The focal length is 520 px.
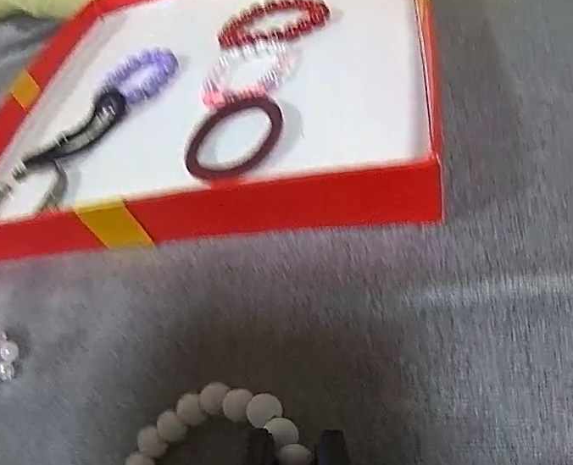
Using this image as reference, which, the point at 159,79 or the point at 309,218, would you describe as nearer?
the point at 309,218

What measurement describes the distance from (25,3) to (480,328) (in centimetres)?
48.3

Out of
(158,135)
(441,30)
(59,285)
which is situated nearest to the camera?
(59,285)

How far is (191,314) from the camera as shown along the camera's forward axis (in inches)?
7.32

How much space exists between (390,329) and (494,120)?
118 millimetres

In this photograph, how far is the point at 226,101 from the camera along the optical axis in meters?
0.259

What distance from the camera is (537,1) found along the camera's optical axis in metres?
0.297

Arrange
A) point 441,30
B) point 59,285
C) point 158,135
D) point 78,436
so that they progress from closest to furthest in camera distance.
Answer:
point 78,436, point 59,285, point 158,135, point 441,30

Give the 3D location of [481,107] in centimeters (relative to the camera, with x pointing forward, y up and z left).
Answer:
(22.8, 6.0, -9.0)

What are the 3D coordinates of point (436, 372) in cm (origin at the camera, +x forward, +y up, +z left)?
(14.9, -4.1, -4.5)

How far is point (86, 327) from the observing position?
0.196 meters

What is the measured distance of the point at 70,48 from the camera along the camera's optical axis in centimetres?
37.7

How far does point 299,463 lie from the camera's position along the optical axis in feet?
0.403

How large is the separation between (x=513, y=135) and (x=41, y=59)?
12.70 inches

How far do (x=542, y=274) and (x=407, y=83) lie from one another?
119 millimetres

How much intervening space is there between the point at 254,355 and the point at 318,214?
5.6 centimetres

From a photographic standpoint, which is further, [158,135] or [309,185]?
[158,135]

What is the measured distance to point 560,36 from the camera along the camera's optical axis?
0.262 m

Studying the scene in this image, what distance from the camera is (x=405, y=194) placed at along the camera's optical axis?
176 millimetres

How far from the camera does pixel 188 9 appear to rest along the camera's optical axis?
0.373 metres

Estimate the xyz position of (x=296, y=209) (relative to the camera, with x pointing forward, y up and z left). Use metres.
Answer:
(0.188, 0.008, -0.004)

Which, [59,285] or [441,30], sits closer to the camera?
[59,285]

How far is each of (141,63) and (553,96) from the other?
0.809 feet
